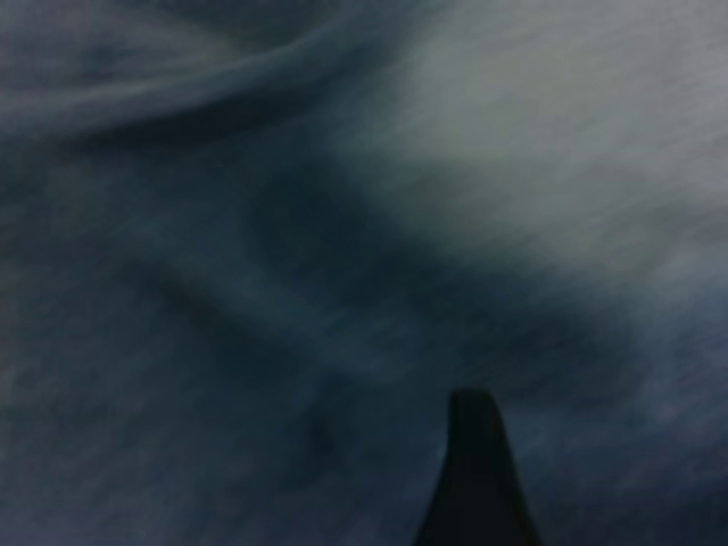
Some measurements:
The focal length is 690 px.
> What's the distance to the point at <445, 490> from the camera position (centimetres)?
9.3 cm
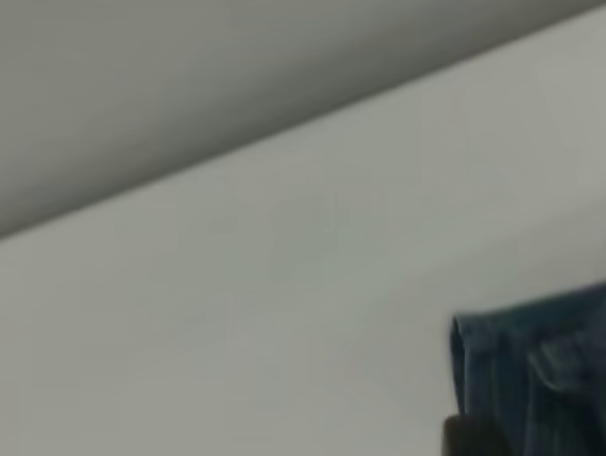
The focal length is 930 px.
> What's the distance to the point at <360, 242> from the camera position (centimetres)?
49.3 cm
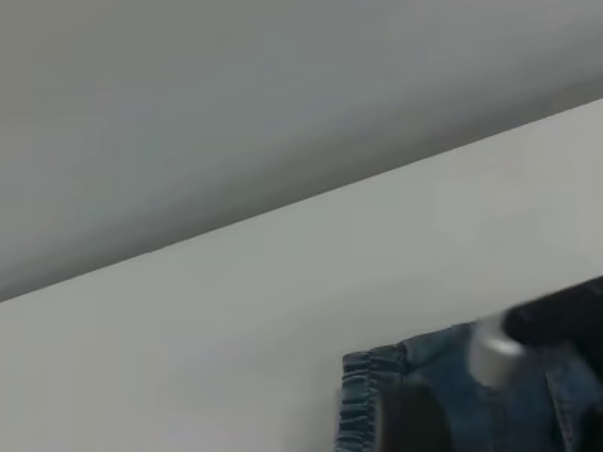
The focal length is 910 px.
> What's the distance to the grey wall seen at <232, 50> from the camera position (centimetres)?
58.0 cm
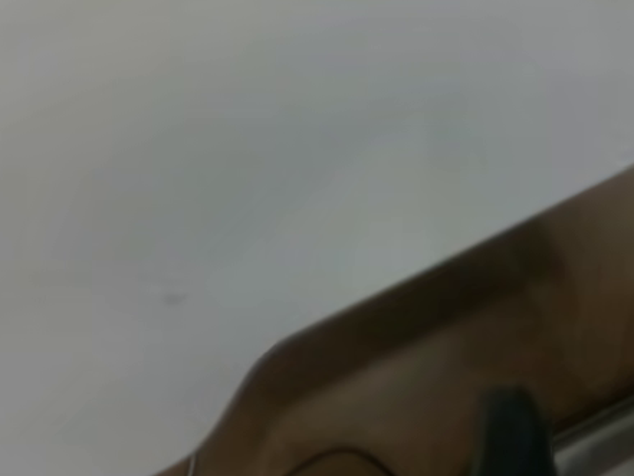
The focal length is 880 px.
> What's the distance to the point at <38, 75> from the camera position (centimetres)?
38.1 cm
